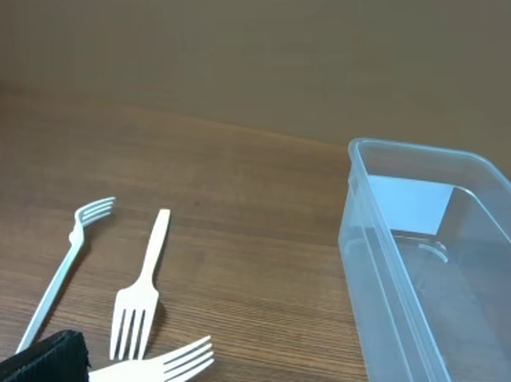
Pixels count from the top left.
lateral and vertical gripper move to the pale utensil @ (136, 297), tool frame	left 0.119 m, down 0.133 m
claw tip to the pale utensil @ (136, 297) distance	0.255 m
